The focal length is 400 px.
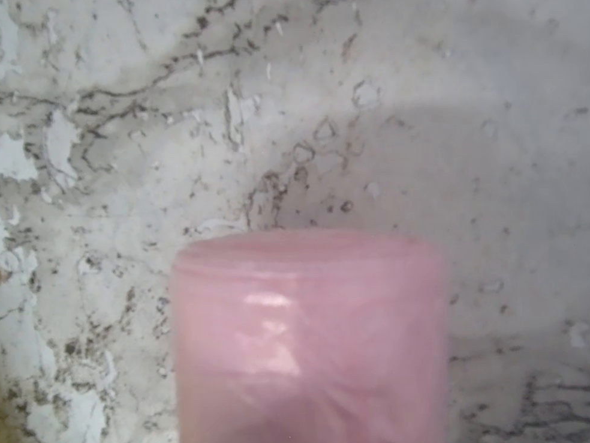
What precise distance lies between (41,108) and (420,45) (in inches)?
3.72

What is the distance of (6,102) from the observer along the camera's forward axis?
0.361ft

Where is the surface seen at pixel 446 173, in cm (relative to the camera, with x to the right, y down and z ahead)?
(3.5, -1.0, 9.4)

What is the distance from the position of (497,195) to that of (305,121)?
4.7 cm

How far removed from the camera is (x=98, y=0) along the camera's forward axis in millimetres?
106

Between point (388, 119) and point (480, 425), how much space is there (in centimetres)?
7.2

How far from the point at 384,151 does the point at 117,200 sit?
0.068m

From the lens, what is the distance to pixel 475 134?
0.093 metres

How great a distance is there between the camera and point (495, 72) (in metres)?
0.092

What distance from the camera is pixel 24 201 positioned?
0.110 meters

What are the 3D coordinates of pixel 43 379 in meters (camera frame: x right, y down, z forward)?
(-0.070, 0.041, 0.110)

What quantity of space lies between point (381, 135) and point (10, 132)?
0.096 metres

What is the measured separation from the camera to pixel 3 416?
112 millimetres

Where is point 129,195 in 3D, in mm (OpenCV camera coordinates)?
(-42, -6, 105)

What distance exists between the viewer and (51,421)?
11.0 centimetres

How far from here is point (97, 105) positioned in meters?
0.106

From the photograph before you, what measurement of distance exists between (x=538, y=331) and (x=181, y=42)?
0.106 meters

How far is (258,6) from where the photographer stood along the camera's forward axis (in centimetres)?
10.0

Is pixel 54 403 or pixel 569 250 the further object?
pixel 54 403
